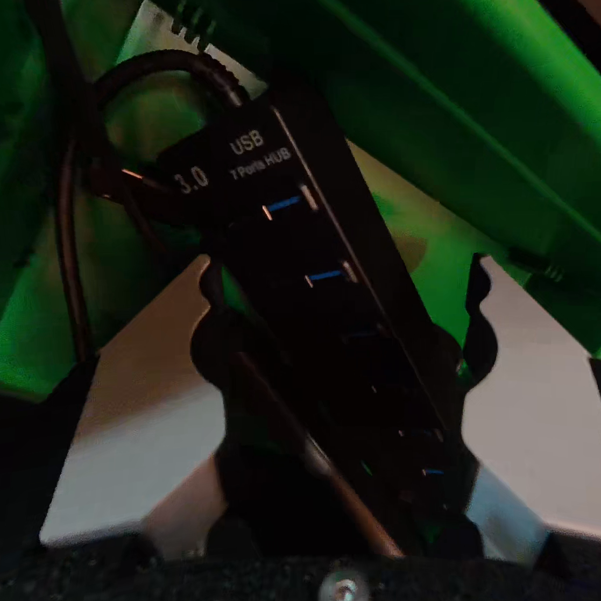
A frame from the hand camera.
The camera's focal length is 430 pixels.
Between the surface at (223, 97) and the surface at (422, 103), the greater distance from the camera belongs to the surface at (223, 97).
Taking depth into account, the green bin seen at (446, 62) and the surface at (365, 141) are 7.5 cm apart.
The segment joining the surface at (374, 378) and the black USB hub seen at (323, 285) has a length of 3.7 cm.
In the depth comparison of the green bin seen at (446, 62) and the surface at (37, 125), the closer one is the green bin seen at (446, 62).
Measured from the camera, the surface at (374, 378) is 13.5 cm away.
In this image, the depth of the black USB hub seen at (323, 285) is roughly 11.9 cm.
